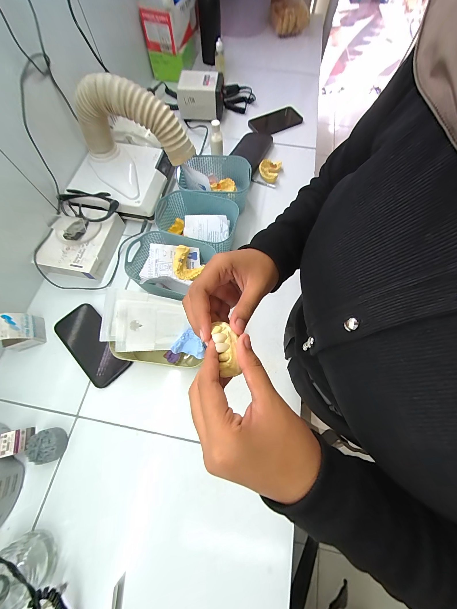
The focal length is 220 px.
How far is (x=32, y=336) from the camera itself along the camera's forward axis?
1.366ft

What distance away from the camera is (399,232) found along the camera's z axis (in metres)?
0.153

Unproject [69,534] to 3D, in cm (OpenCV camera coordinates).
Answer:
(-25.8, 37.2, 35.8)

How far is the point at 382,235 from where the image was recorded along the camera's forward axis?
0.160 metres

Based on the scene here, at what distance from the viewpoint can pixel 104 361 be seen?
16.83 inches

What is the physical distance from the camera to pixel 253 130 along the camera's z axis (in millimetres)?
674

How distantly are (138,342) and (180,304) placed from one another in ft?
0.319

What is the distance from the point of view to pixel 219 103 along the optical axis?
26.62 inches

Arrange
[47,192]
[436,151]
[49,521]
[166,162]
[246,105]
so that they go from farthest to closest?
[246,105] > [166,162] > [47,192] > [49,521] > [436,151]

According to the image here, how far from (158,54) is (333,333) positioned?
105.4cm

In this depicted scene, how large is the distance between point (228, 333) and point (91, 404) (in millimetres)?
367

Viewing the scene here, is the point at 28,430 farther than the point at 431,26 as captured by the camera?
Yes

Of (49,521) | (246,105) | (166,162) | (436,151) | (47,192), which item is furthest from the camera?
(246,105)

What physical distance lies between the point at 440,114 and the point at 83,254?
1.814 ft

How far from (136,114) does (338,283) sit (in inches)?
19.42

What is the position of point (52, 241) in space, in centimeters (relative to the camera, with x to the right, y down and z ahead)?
(-37.9, -13.5, 47.5)

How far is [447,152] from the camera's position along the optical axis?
13.4 cm

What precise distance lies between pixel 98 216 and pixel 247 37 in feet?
3.690

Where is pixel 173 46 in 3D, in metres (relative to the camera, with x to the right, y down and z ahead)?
(-0.186, -0.870, 0.745)

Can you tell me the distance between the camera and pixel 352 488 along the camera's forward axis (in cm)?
17.1

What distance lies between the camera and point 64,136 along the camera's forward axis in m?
0.533

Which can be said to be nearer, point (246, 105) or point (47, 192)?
point (47, 192)

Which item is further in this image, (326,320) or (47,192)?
(47,192)
